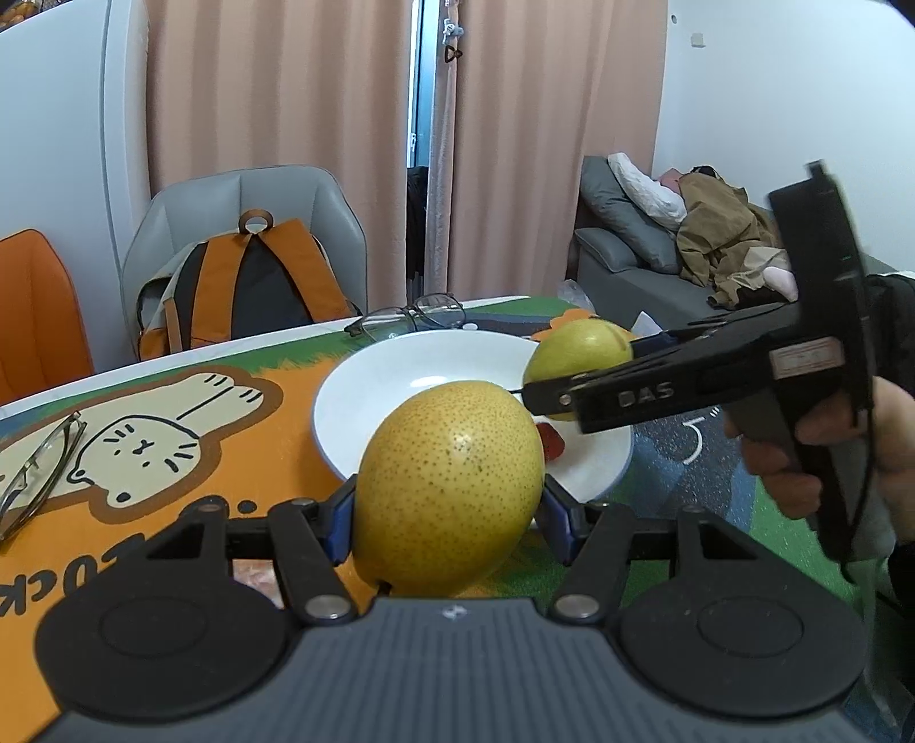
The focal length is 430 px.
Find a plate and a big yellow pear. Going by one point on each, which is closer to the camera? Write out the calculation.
Plate: at (382, 375), depth ≈ 31.1 cm
Big yellow pear: at (449, 483), depth ≈ 10.8 cm
Comparison: 10.8 < 31.1
Answer: big yellow pear
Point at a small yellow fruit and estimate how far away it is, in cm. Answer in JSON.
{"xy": [589, 344], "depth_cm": 22.9}
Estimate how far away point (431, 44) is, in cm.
119.2
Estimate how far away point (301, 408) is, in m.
0.32
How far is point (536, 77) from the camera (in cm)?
140.1
